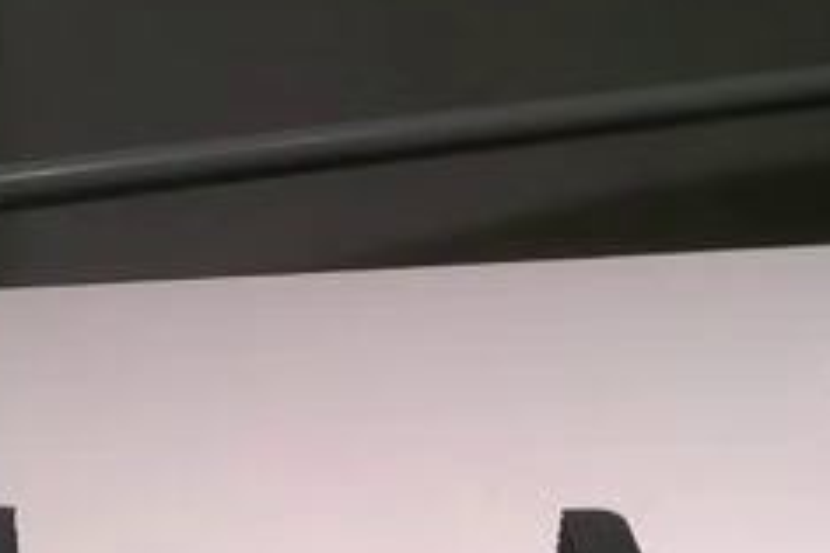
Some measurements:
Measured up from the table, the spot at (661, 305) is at zero centimetres.
